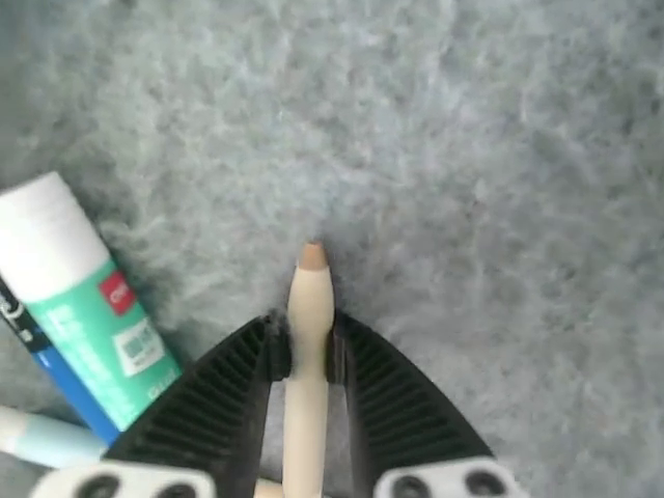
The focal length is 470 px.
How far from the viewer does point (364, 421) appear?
9.2 cm

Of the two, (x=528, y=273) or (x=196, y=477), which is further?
(x=528, y=273)

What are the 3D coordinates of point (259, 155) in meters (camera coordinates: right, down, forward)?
(-0.018, -0.021, 0.104)

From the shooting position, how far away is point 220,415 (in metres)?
0.092

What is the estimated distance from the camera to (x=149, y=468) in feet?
0.250

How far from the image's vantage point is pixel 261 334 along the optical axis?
0.375ft

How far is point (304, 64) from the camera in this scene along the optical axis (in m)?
0.096

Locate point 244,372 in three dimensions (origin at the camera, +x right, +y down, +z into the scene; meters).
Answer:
(-0.021, 0.027, 0.103)

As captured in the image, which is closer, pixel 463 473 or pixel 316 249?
pixel 463 473

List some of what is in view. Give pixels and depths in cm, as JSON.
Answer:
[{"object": "green-labelled glue stick", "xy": [88, 305], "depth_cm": 10.3}, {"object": "slim cream pencil", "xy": [309, 296], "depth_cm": 11.3}]

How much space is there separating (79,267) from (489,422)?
0.114 meters

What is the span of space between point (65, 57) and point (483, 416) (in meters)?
0.136

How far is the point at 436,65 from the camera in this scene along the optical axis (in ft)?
0.312

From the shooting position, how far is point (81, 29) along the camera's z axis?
0.095m

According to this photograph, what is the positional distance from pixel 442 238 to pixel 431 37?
44 millimetres

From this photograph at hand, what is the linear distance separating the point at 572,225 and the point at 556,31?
4.2 cm

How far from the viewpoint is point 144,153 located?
104mm
